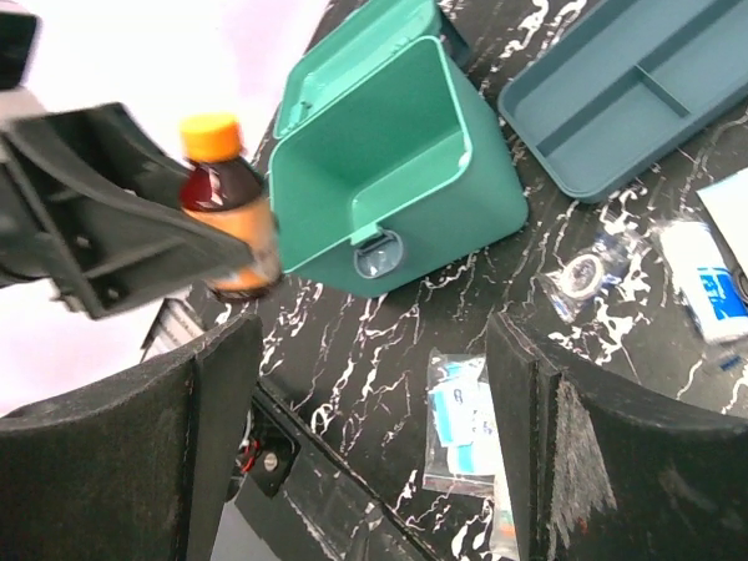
- Do you know how far the fingertips are from the bottle at x=222, y=193?
(A) 132 mm
(B) 71 mm
- A
- Do you know how far the fingertips are from the scissors?
(A) 303 mm
(B) 173 mm
- A
